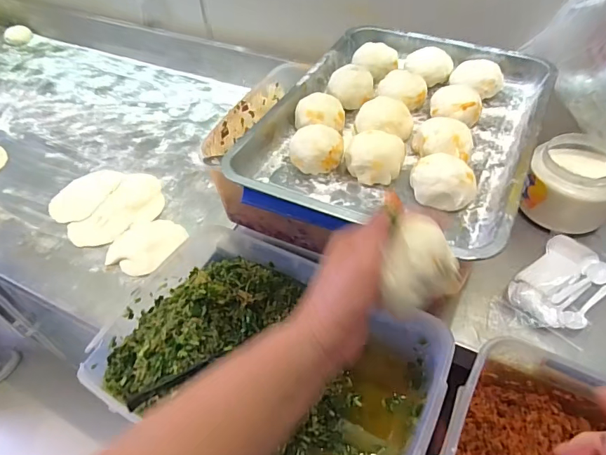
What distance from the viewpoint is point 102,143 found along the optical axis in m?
1.020

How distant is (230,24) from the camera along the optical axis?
3.554 feet

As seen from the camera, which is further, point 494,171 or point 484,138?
point 484,138

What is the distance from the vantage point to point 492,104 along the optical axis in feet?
2.188

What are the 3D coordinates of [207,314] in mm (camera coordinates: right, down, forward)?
(-134, 121, 603)

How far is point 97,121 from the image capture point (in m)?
1.085

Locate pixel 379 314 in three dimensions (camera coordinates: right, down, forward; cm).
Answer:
(11.6, 13.3, 65.7)

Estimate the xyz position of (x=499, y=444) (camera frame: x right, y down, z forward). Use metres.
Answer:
(0.257, 0.284, 0.561)

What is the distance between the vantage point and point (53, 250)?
793 millimetres

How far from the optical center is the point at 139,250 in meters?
0.780

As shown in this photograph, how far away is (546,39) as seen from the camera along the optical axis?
68.6 cm

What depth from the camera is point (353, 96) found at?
2.146 feet

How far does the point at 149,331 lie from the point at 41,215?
0.436 m

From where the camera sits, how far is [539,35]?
69.1cm

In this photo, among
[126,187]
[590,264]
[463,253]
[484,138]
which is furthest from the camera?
[126,187]

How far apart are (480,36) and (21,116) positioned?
1100mm

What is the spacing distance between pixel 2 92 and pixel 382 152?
1.191 meters

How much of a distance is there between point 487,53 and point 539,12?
0.399 ft

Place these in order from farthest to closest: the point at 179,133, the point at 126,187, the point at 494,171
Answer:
the point at 179,133
the point at 126,187
the point at 494,171

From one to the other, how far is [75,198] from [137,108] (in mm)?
332

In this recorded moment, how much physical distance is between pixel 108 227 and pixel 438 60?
653 millimetres

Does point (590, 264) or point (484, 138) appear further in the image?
point (590, 264)

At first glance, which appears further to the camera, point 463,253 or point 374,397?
point 374,397
